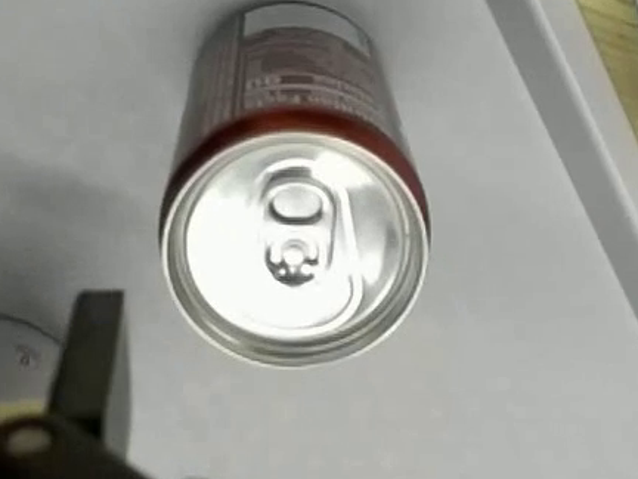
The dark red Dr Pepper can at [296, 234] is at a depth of 219mm.
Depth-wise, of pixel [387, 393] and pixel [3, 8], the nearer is pixel [3, 8].
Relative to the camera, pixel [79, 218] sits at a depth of 328mm.
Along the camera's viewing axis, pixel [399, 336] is 351mm out.
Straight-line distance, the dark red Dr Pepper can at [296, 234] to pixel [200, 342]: 139mm.
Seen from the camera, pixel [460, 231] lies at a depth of 335mm.
